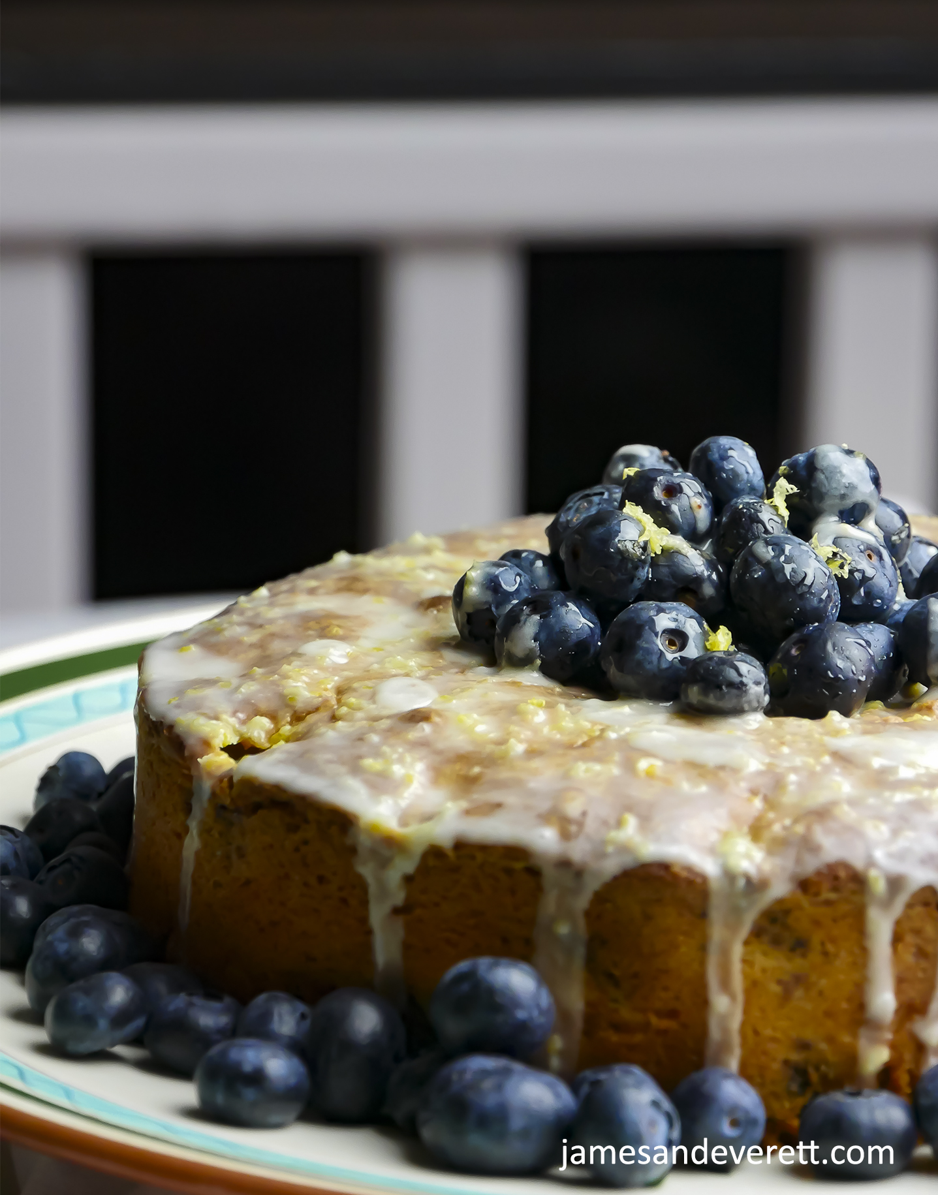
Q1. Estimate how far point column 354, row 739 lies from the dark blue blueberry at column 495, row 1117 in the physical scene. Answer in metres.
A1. 0.06 m

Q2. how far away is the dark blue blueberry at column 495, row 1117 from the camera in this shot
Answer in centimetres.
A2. 31 cm

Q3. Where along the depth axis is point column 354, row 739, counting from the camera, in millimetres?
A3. 338 mm

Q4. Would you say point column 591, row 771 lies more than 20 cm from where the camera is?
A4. Yes

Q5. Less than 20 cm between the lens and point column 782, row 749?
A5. No

